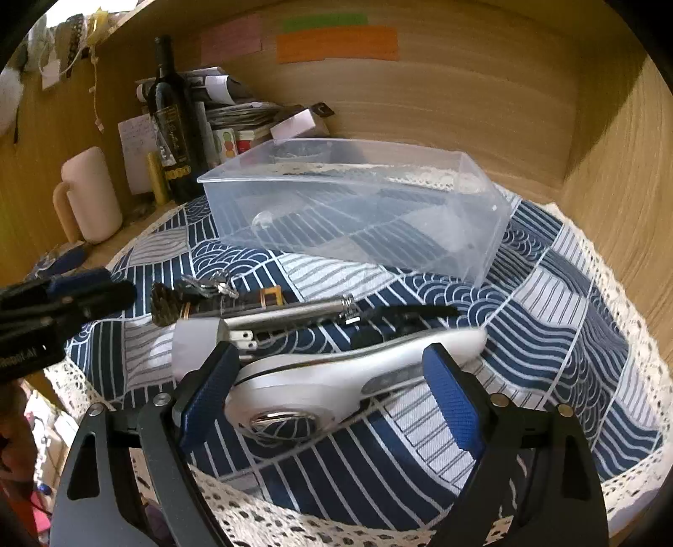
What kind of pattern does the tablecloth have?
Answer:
It has a patchwork of navy blue and white sections filled with wavy and straight lines.
Checking: how far is pixel x=202, y=219 from the white plug adapter at x=197, y=341 (metres)? Reply in plain English.
Answer:
About 0.223 m, straight-line.
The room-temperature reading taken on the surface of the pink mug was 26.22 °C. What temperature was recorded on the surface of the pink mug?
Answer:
26.22 °C
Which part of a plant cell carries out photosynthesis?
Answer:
The chloroplast
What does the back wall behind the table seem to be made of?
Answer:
Wood
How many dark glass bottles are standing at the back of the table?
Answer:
One
